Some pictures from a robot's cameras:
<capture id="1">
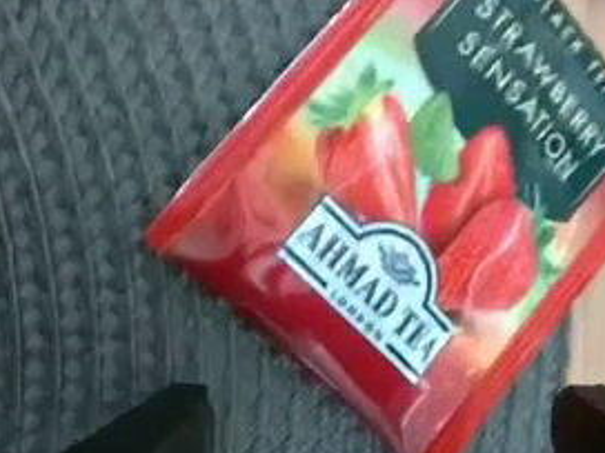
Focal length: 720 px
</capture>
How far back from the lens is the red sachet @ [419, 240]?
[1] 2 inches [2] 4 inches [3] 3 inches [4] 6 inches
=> 2
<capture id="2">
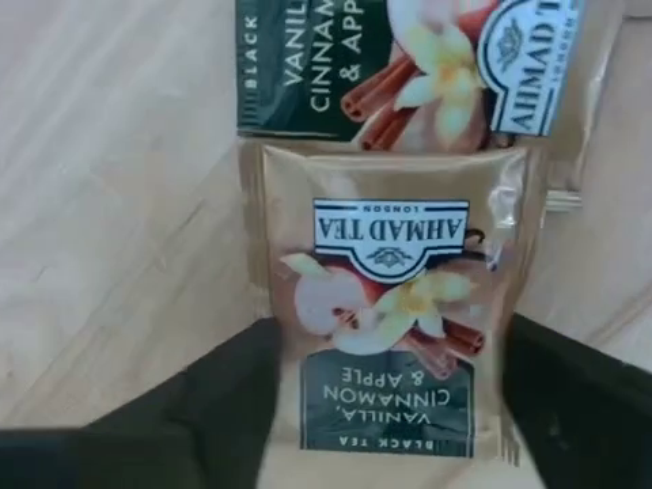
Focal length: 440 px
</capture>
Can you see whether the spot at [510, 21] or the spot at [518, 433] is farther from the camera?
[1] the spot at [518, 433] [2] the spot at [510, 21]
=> 1
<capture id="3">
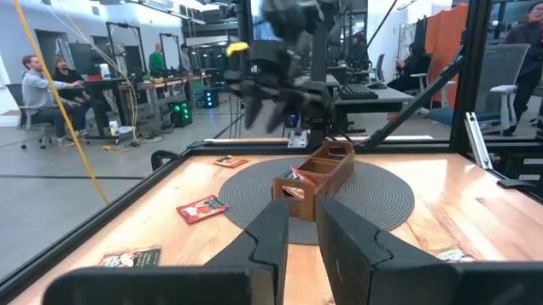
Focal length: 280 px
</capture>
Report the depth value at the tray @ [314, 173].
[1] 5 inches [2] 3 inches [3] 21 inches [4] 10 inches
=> 3
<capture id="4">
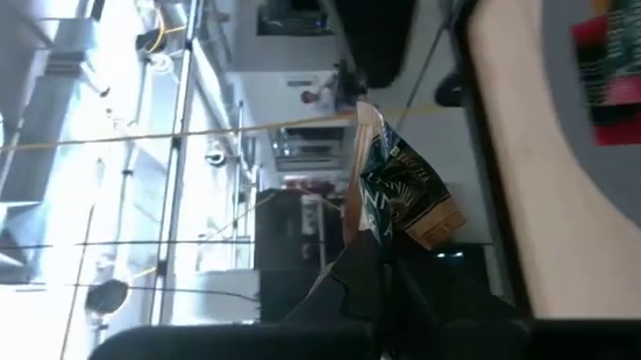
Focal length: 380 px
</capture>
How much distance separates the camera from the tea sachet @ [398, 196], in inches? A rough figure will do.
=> 4 inches.
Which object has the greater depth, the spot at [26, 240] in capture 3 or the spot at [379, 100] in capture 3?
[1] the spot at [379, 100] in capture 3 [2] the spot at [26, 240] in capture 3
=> 2
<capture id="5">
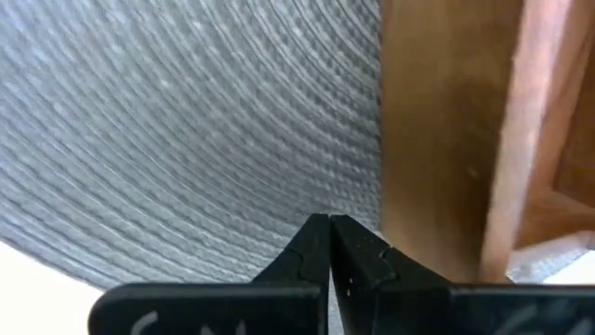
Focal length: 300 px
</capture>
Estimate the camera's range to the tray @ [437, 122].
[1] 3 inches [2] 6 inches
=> 1
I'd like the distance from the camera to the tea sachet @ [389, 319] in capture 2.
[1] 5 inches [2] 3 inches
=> 2
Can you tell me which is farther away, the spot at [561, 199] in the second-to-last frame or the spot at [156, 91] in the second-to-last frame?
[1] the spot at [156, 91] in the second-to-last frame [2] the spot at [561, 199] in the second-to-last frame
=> 1
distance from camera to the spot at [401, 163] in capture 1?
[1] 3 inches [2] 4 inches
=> 2
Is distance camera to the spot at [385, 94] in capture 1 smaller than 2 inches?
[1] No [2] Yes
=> 1
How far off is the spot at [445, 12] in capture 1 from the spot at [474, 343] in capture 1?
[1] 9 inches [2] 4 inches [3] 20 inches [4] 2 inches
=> 4
